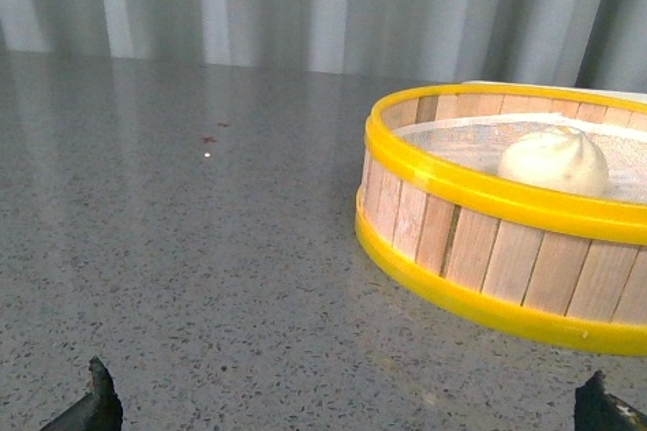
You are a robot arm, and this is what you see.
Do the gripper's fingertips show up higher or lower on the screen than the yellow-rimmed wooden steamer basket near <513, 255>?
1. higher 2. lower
2.
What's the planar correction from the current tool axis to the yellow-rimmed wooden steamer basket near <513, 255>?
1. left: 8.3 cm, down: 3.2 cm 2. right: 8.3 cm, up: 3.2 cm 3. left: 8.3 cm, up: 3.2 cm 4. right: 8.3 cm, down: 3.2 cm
4.
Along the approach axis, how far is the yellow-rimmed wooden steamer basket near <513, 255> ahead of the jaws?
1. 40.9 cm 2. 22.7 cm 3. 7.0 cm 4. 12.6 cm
4.
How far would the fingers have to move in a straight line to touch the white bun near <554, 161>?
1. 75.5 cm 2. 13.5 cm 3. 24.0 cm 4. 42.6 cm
3.
